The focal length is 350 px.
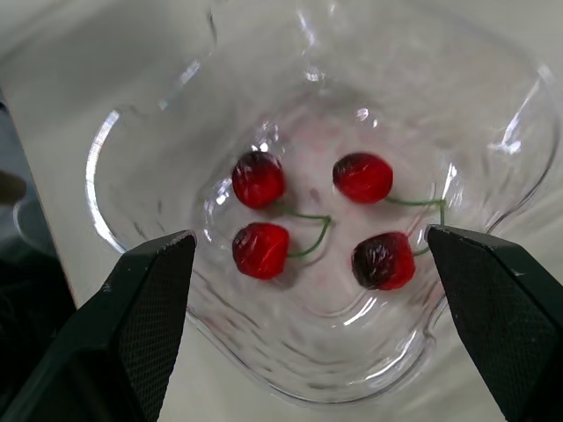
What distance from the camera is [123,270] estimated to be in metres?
0.070

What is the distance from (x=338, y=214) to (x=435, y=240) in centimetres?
9.9

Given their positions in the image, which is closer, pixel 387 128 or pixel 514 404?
pixel 514 404

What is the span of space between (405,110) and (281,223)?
0.322ft

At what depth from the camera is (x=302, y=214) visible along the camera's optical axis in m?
0.202

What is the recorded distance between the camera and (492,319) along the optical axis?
0.071 metres

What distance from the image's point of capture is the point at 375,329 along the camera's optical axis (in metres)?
0.178

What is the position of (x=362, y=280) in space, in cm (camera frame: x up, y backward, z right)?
(-3.5, -17.5, 4.1)

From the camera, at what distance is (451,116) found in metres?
0.192

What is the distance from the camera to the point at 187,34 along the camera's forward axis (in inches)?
9.71

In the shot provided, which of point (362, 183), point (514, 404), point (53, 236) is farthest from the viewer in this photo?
point (53, 236)

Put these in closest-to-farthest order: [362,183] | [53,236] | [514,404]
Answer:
1. [514,404]
2. [362,183]
3. [53,236]

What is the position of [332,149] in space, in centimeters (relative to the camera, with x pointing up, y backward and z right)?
(3.8, -20.8, 3.1)

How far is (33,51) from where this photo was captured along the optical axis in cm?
27.7

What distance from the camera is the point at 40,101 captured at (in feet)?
0.862

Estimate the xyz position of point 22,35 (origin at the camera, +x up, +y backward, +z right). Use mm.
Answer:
(145, -283, -214)

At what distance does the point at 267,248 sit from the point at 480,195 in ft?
0.380

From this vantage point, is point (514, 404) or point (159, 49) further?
point (159, 49)

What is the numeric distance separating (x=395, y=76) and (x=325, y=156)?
64mm

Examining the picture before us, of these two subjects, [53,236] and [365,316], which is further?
[53,236]

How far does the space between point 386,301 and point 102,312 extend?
15.1 centimetres

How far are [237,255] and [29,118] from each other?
20.8 cm

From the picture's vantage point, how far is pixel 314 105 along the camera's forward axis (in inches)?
8.52
